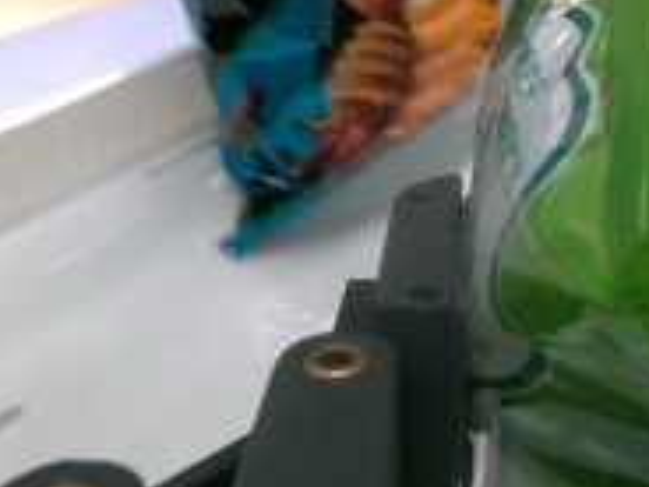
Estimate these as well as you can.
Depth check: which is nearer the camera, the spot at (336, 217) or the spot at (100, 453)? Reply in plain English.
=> In the comparison between the spot at (336, 217) and the spot at (100, 453), the closer to the camera is the spot at (100, 453).
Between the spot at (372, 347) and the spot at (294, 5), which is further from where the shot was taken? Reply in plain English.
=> As for the spot at (294, 5) and the spot at (372, 347), the farther away is the spot at (294, 5).
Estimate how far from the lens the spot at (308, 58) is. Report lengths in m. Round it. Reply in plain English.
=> The depth of the spot at (308, 58) is 0.24 m.
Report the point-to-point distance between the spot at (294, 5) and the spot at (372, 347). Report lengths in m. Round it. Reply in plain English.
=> A straight line from the spot at (294, 5) to the spot at (372, 347) would be 0.18 m long.
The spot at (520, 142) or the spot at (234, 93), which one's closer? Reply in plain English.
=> From the camera's viewpoint, the closer of the spot at (234, 93) and the spot at (520, 142) is the spot at (520, 142).
